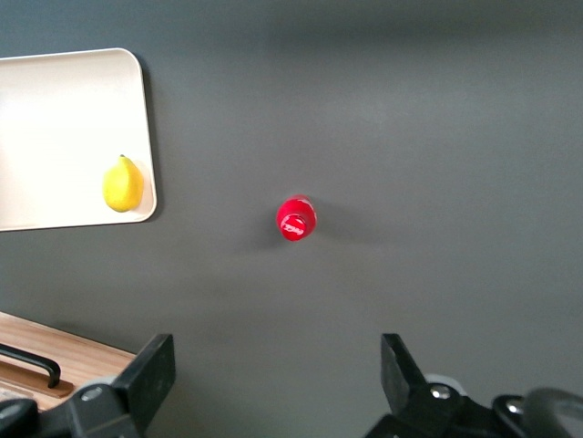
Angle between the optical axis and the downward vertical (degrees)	7 deg
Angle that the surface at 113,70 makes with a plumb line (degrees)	90 deg
